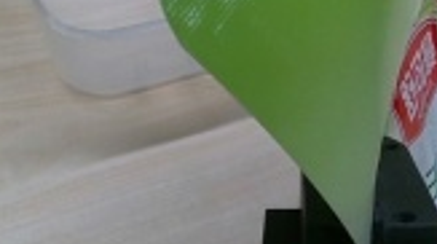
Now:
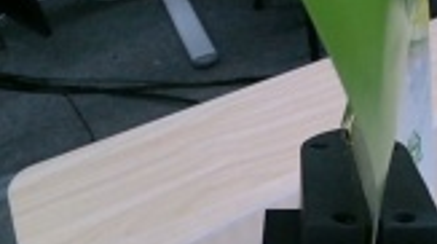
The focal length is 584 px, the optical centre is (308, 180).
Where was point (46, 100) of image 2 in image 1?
out of view
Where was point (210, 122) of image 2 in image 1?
out of view
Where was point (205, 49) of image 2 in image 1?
out of view
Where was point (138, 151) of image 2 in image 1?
out of view
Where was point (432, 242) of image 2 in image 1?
on the gripper
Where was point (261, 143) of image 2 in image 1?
out of view
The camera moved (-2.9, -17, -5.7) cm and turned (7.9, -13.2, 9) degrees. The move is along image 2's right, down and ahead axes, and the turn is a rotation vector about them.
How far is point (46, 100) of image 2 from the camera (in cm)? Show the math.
In image 1: out of view, so can't triangulate
Depth ≈ 150.7 cm
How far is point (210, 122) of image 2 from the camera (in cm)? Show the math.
In image 1: out of view, so can't triangulate
Depth ≈ 54.1 cm
